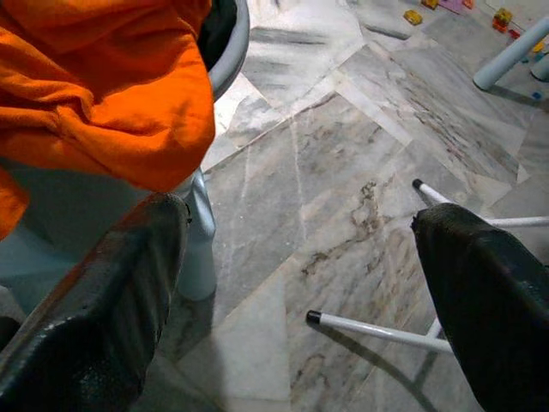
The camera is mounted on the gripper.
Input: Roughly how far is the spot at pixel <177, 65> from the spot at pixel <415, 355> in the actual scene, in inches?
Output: 32.2 in
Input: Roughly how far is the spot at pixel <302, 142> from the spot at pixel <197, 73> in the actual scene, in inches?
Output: 31.0 in
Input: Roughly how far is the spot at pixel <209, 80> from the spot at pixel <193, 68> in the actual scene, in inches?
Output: 0.5 in
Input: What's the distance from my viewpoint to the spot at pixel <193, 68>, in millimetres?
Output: 224 mm
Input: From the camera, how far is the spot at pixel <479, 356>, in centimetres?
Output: 7.3 cm
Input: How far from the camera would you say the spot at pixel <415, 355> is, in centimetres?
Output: 79.2 cm
